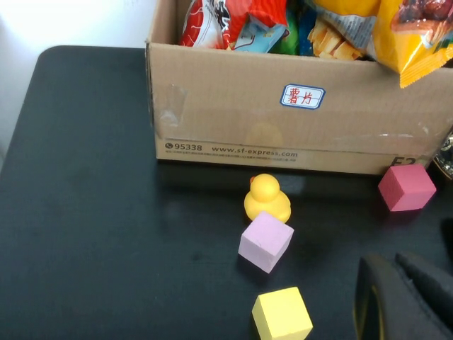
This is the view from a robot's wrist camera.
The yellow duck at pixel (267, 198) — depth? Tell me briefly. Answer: The yellow duck at pixel (267, 198) sits 43.7 cm from the camera.
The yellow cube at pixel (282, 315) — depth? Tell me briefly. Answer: The yellow cube at pixel (282, 315) sits 35.2 cm from the camera.
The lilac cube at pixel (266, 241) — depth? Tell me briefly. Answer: The lilac cube at pixel (266, 241) sits 39.8 cm from the camera.
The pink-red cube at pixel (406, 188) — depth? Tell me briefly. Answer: The pink-red cube at pixel (406, 188) sits 45.2 cm from the camera.
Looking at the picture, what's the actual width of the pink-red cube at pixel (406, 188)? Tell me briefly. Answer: The width of the pink-red cube at pixel (406, 188) is 5.2 cm.
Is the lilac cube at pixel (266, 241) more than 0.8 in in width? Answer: Yes
